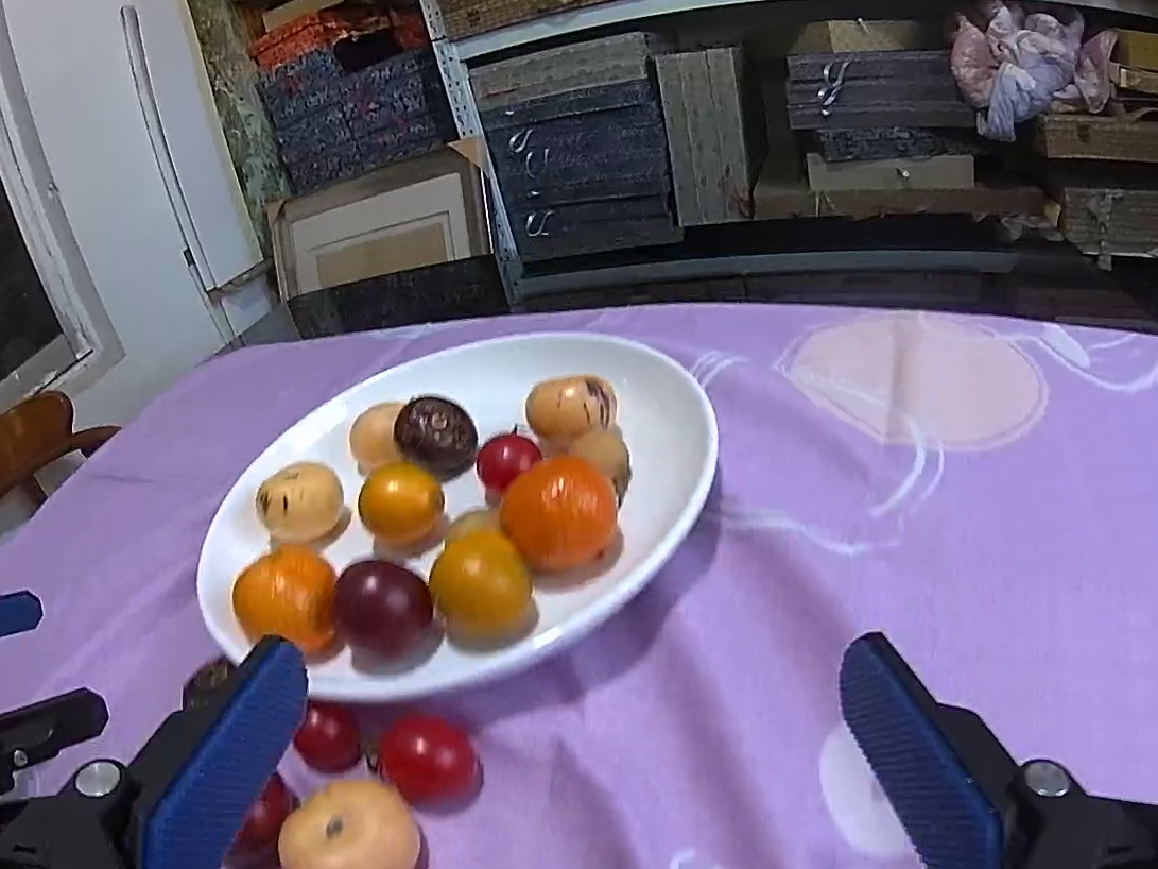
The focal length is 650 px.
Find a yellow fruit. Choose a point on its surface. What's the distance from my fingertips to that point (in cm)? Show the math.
Where the fingertips would meet: at (578, 637), depth ~ 12.9 cm
Yellow fruit: at (478, 581), depth ~ 22.3 cm
Ahead = object depth - fingertip depth = 22.3 - 12.9 = 9.4 cm
Right of the fingertips ~ -3.4 cm
Down from the fingertips ~ 0.6 cm
Straight-line distance = sqrt(ahead**2 + right**2 + down**2) = sqrt(9.4**2 + (-3.4)**2 + 0.6**2) = 10.0 cm
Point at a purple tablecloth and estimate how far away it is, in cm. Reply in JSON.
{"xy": [952, 526], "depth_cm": 23.5}
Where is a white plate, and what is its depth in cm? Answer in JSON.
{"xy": [676, 420], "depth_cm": 29.9}
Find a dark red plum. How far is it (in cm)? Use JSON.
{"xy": [383, 607], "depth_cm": 22.6}
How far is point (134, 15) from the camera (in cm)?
104.8
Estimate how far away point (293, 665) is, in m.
0.101
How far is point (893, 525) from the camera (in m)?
0.246
